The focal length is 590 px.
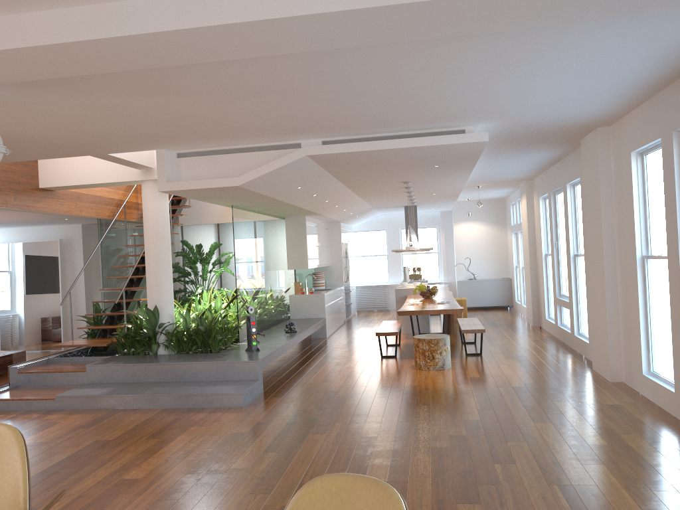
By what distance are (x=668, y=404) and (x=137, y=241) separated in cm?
845

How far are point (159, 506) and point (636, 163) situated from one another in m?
5.05

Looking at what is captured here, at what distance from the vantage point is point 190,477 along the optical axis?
4108 millimetres

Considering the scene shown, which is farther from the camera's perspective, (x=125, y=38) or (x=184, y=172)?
(x=184, y=172)

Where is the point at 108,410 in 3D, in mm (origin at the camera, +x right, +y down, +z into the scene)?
(-2418, 1627, 6154)

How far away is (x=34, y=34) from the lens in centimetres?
297

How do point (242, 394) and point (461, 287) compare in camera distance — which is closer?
point (242, 394)

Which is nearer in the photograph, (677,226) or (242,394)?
(677,226)

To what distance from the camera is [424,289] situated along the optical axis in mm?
9835

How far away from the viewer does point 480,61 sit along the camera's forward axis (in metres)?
3.84

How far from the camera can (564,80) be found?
439 cm

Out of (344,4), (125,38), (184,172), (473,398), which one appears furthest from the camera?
(184,172)

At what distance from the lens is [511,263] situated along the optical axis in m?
14.2

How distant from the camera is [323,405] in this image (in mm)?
5906

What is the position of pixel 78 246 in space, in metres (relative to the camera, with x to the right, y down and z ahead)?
(-4.91, -0.16, 11.07)

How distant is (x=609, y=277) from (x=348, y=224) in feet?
28.5

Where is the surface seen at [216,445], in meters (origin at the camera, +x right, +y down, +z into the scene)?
(-1.00, 1.55, 4.80)

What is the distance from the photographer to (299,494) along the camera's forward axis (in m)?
2.02

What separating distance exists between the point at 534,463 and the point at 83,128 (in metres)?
4.48

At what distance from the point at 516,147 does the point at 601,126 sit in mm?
1165

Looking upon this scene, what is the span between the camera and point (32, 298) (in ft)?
36.4

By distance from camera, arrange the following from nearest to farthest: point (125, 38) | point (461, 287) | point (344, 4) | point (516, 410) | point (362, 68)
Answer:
point (344, 4) → point (125, 38) → point (362, 68) → point (516, 410) → point (461, 287)

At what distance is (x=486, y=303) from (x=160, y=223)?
30.4 ft
